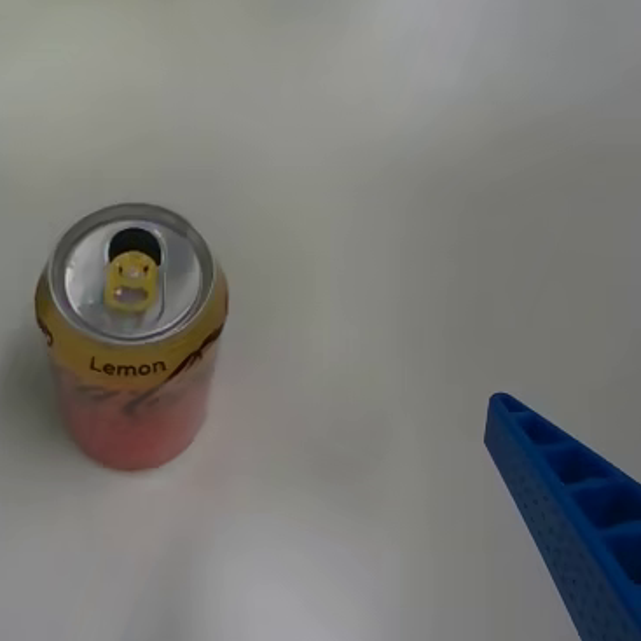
the can seen at 130,323 breadth: 2.3 inches
the can seen at 130,323 depth: 8.6 inches
